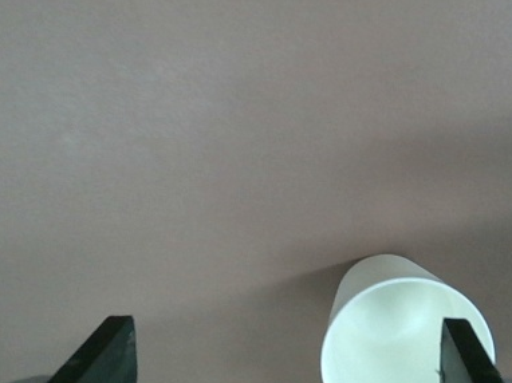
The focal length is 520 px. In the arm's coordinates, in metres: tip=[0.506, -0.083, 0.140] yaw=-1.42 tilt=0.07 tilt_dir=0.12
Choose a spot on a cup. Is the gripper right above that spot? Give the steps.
Cup: at (379, 322)
Where the gripper would land: (303, 251)
Gap right in the picture ~ 0.044 m
Gap up in the picture ~ -0.043 m
Picture right, in the arm's axes = (cos(yaw), sin(yaw)) = (cos(-1.42), sin(-1.42)) = (0.150, -0.989)
Picture up, in the arm's axes = (-sin(yaw), cos(yaw)) = (0.989, 0.150)
Move = gap right * picture right + gap up * picture up = 0.044 * (0.150, -0.989) + (-0.043) * (0.989, 0.150) = (-0.036, -0.050) m
New position = tip + move = (0.506, -0.083) + (-0.036, -0.050) = (0.470, -0.133) m
Length of the move = sqrt((-0.036)**2 + (-0.050)**2) = 0.062 m
Lined up (within 0.02 m)? 0.062 >= 0.02, so no
